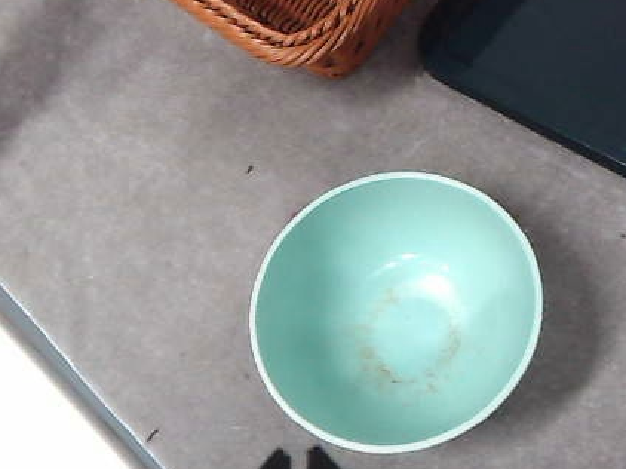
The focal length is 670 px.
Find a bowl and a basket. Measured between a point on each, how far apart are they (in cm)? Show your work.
Bowl: pixel (396, 300), depth ≈ 32.9 cm
Basket: pixel (324, 28), depth ≈ 31.8 cm
Offset in the image plane ≈ 13.4 cm
Depth offset = 32.9 − 31.8 = 1.1 cm
Total distance = √(offset in the image plane² + depth offset²) = √(13.4² + 1.1²) = 13.4 cm
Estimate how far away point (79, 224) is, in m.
0.416
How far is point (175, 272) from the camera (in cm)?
38.1
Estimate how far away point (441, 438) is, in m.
0.247
